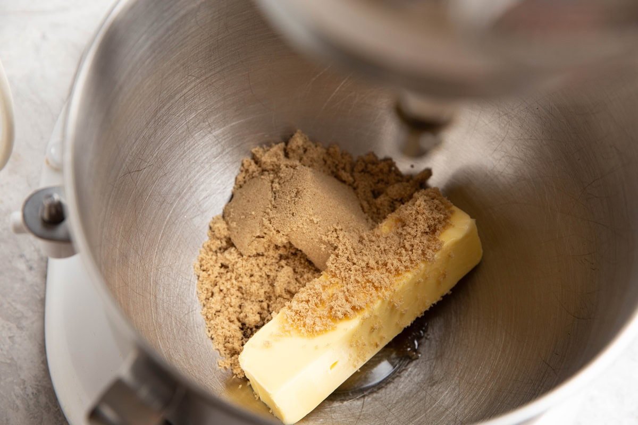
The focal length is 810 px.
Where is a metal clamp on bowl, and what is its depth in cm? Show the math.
Position in the image: (45, 221)
Edges: (32, 193), (63, 257)
Apparent size = sqrt((63 - 32)^2 + (257 - 193)^2) = 71 px
Real size: about 2.6 cm
Distance from the camera = focal length * real size / apparent size = 810 * 2.6 / 71 = 29.7 cm
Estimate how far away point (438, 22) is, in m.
0.21
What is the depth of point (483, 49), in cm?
21.1
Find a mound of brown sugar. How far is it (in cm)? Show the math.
Position in the image: (278, 259)
Edges: (206, 326), (372, 154)
Apparent size = sqrt((372 - 206)^2 + (326 - 154)^2) = 239 px
Real size: about 10.6 cm
Distance from the camera = focal length * real size / apparent size = 810 * 10.6 / 239 = 35.9 cm
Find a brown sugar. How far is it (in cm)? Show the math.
Position in the image: (290, 269)
Edges: (200, 299), (428, 171)
Apparent size = sqrt((428 - 200)^2 + (299 - 171)^2) = 261 px
Real size: about 11.4 cm
Distance from the camera = focal length * real size / apparent size = 810 * 11.4 / 261 = 35.4 cm
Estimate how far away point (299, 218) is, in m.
0.35
